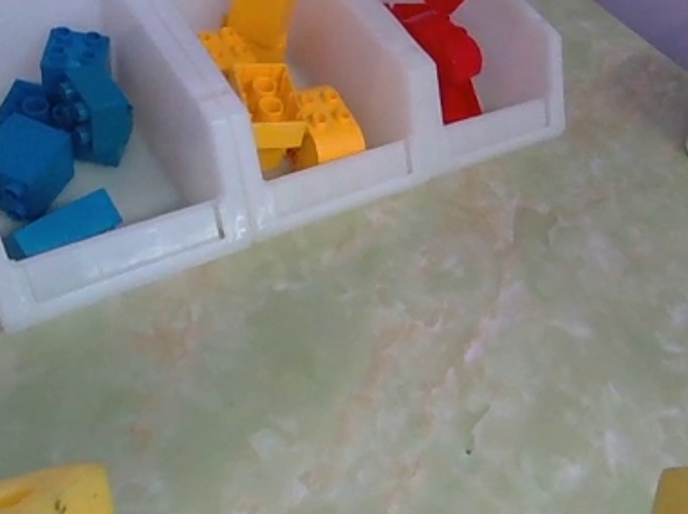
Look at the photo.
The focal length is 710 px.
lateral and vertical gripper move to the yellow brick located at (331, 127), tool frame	Left: 3.2 cm, then down: 7.3 cm
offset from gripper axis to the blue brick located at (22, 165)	Left: 17.8 cm, then down: 6.6 cm
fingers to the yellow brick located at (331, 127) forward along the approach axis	31.9 cm
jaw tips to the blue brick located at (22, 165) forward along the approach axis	24.6 cm
